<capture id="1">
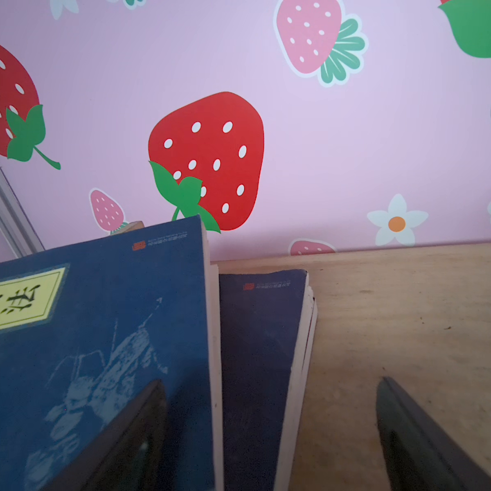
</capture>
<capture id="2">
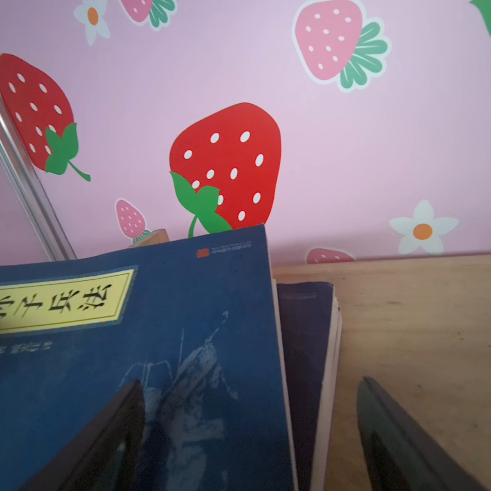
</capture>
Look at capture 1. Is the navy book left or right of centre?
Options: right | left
left
